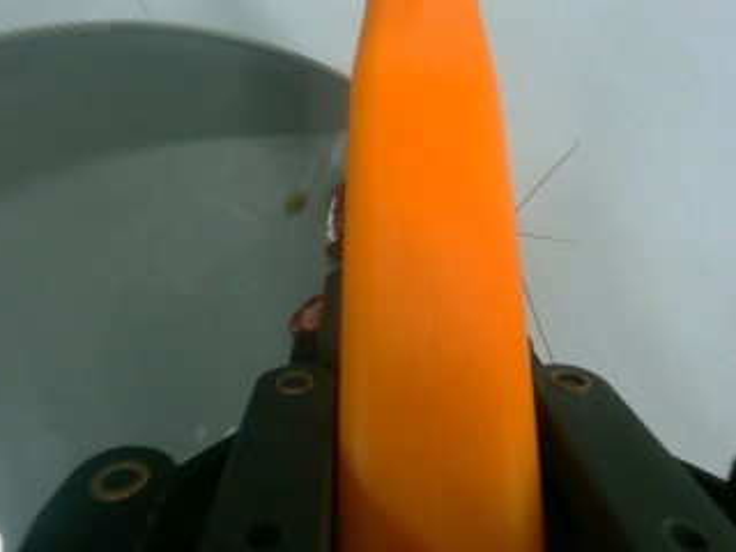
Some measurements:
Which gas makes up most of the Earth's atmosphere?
Nitrogen
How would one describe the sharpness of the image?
The image is somewhat soft and lacks fine detail.
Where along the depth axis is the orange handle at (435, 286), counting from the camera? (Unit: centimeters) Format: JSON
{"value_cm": 7.2}
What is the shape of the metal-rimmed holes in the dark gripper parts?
Round
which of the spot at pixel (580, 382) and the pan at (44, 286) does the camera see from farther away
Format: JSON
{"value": "pan at (44, 286)"}
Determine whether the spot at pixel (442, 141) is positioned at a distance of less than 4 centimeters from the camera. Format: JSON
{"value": false}
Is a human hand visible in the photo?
No, there is no human hand in view.
